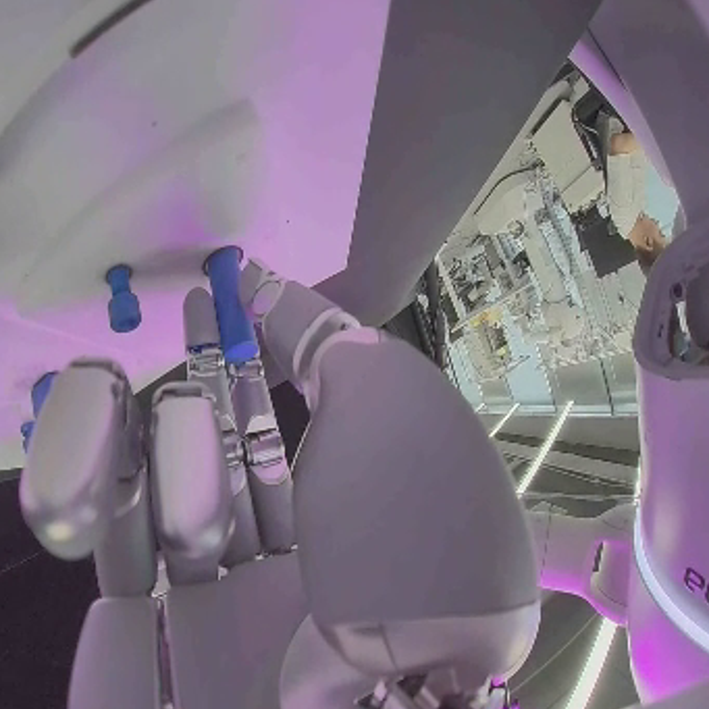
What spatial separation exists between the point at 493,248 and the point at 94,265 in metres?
3.672

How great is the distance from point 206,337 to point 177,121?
74 millimetres

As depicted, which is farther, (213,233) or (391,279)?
(391,279)

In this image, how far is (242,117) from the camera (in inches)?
3.07

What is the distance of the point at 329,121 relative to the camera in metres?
0.102

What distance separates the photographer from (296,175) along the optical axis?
0.118 m

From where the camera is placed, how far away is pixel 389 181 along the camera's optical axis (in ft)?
0.550

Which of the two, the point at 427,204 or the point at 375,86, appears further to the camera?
the point at 427,204

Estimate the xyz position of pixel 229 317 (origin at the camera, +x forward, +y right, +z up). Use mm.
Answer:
(120, -56, 14)

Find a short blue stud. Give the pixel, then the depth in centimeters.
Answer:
(121, 296), 8.3 centimeters

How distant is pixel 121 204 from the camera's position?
0.070 meters

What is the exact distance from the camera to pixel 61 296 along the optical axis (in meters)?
0.075

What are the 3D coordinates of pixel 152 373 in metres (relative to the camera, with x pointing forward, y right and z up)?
(0.196, -0.167, -0.010)

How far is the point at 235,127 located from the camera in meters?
0.080

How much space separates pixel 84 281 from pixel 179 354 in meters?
0.127

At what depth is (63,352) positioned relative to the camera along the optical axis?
3.78 inches

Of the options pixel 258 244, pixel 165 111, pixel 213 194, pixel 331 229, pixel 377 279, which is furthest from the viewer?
pixel 377 279

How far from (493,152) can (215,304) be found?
22.4 cm

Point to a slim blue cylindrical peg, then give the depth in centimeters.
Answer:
(227, 304), 12.1 centimeters
